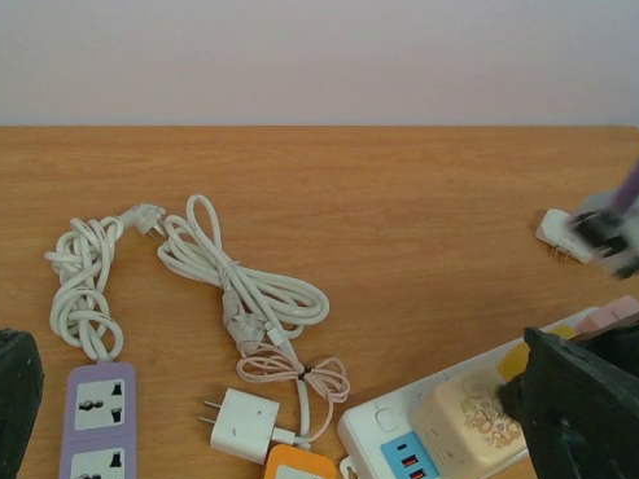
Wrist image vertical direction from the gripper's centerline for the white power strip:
down
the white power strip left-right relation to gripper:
right
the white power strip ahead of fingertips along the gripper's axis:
0.193 metres
